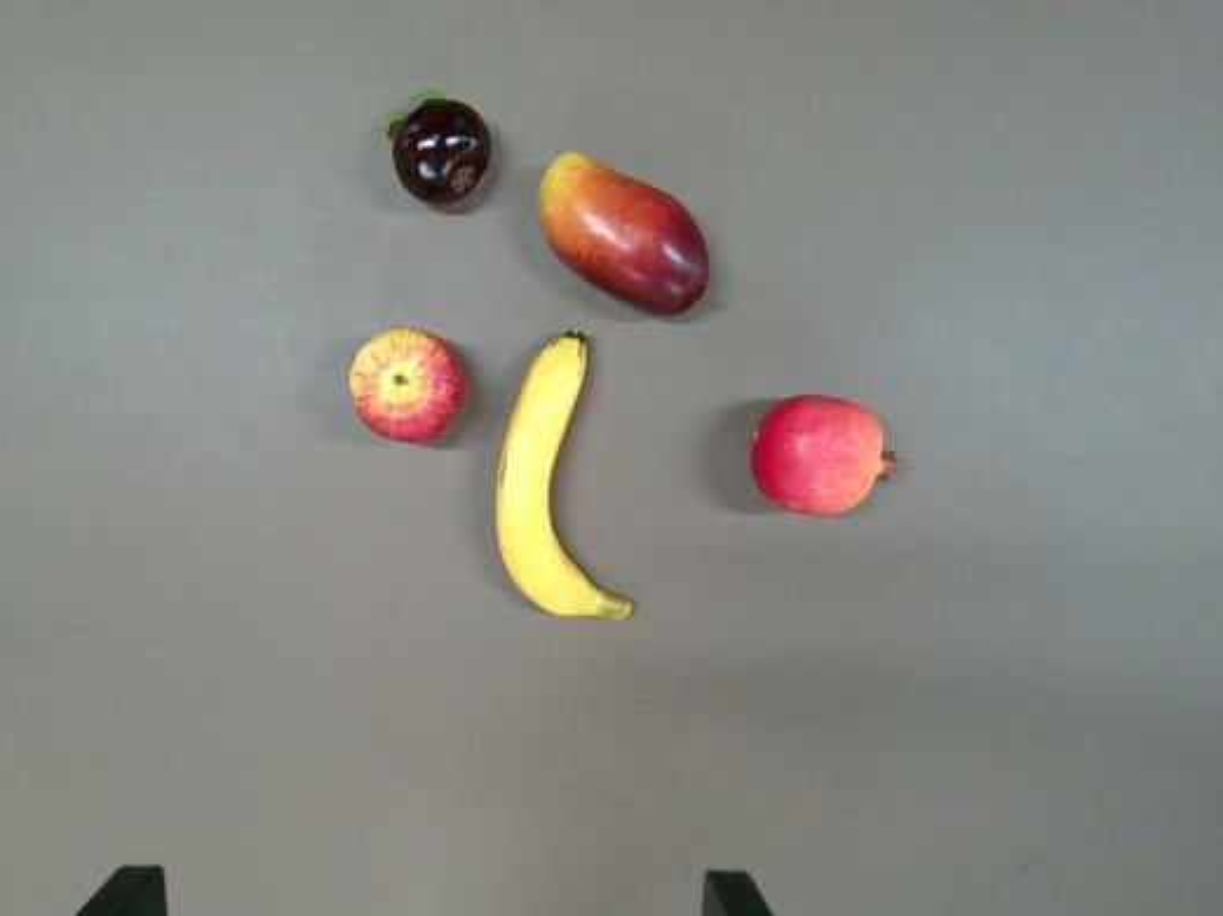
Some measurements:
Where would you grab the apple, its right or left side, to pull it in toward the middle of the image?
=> Right
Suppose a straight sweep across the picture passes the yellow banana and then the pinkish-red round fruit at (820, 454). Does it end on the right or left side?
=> Right
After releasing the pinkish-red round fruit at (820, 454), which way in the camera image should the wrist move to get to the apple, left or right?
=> Left
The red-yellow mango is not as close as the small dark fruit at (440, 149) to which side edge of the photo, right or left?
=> Left
